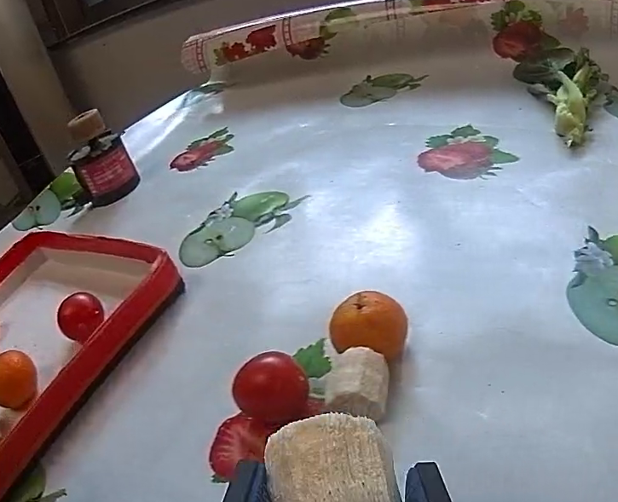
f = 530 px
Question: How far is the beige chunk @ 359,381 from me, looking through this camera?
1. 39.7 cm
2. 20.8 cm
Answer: 2

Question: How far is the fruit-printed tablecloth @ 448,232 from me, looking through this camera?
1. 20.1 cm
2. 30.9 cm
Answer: 2

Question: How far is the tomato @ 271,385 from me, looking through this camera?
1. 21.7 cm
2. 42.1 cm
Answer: 1

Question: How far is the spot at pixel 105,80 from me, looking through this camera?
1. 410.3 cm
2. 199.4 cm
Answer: 2

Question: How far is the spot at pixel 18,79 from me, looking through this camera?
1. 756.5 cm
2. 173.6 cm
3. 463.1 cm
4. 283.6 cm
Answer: 2

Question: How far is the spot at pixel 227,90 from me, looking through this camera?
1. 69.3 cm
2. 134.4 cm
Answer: 1

